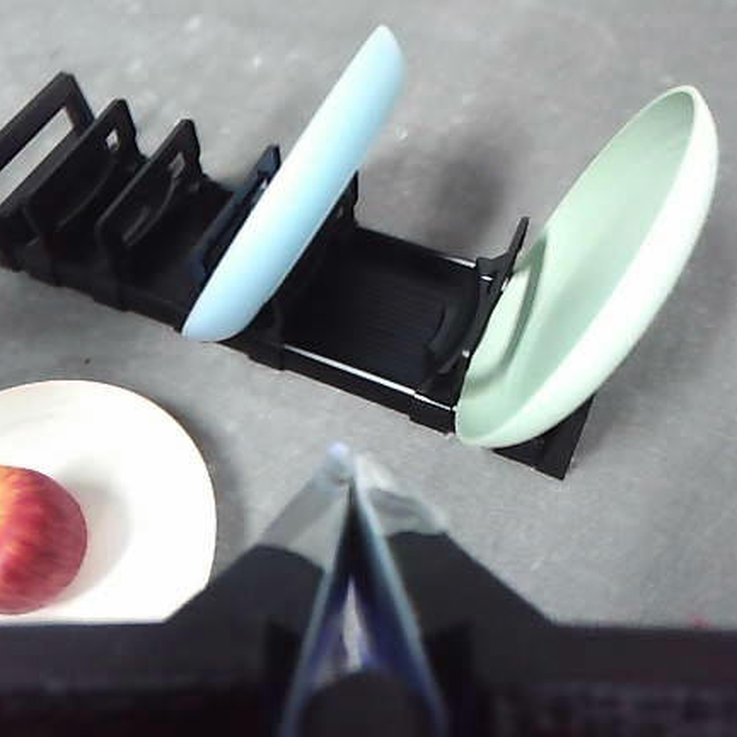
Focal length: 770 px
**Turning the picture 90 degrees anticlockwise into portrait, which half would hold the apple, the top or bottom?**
bottom

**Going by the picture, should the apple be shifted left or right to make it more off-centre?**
left

